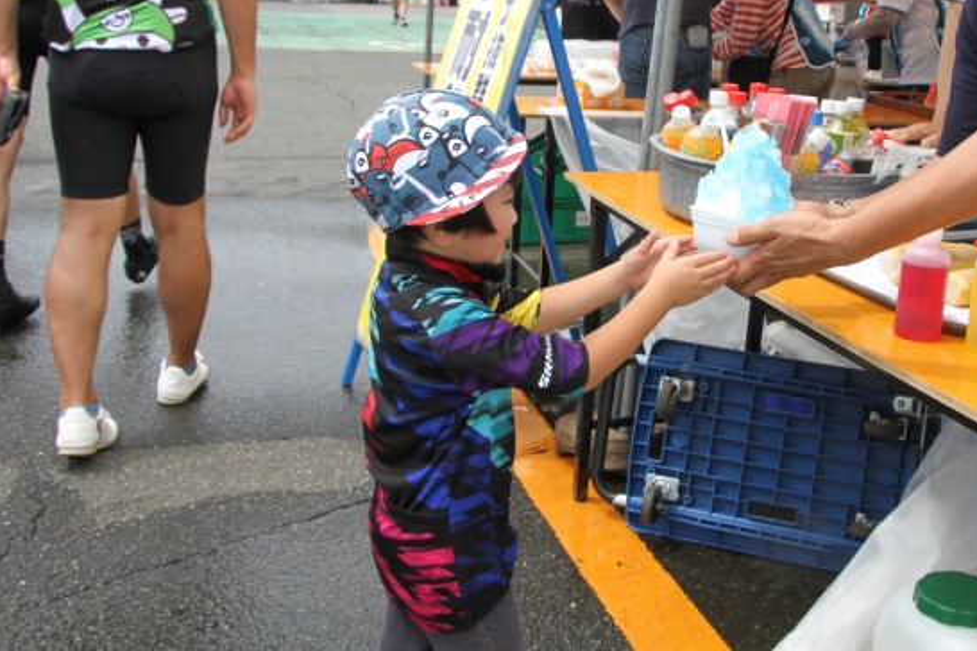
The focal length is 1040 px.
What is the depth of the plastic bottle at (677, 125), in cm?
266.8
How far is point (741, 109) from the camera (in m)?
2.783
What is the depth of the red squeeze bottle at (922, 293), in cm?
191.0
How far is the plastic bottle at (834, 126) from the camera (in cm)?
268.2
